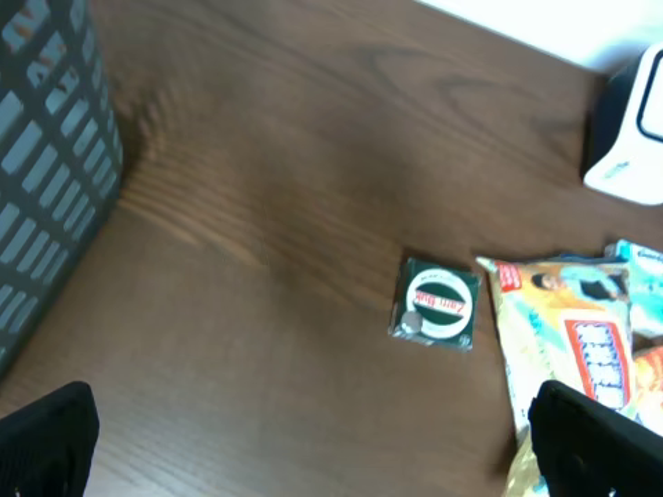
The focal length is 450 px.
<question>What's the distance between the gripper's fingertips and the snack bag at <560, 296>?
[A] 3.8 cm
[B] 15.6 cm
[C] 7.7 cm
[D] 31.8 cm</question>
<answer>[D] 31.8 cm</answer>
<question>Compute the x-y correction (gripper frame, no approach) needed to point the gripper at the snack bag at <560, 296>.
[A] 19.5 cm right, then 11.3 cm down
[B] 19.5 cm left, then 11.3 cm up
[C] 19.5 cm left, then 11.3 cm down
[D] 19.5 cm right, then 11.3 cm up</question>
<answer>[A] 19.5 cm right, then 11.3 cm down</answer>
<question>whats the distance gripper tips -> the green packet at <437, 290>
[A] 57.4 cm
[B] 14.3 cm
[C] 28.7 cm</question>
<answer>[C] 28.7 cm</answer>
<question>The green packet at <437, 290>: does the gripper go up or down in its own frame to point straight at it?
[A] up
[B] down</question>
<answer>[B] down</answer>
